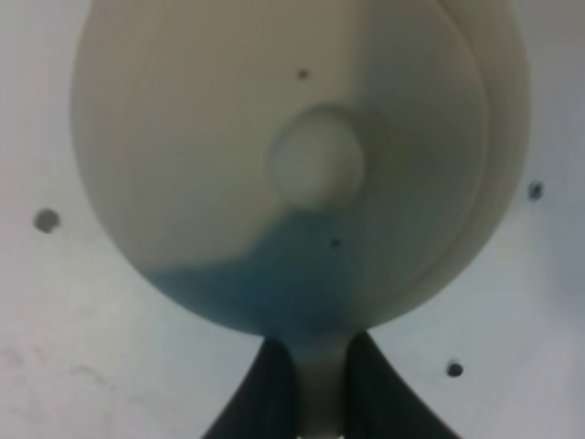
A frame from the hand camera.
<question>dist the point at (34, 354) to the point at (64, 190)?
1. 10.4 in
2. 4.9 in
3. 2.3 in
4. 22.3 in</question>
<answer>3.</answer>
<question>The point at (548, 348) is how far from the camera?
1. 18.6 in
2. 8.0 in
3. 12.2 in</question>
<answer>2.</answer>
<question>distance the point at (26, 361) and the point at (548, 348)
1. 7.3 in
2. 2.8 in
3. 11.6 in
4. 4.5 in</question>
<answer>1.</answer>
<question>Find the distance between the point at (428, 420) and the camera.
1. 3.3 in
2. 1.7 in</question>
<answer>1.</answer>
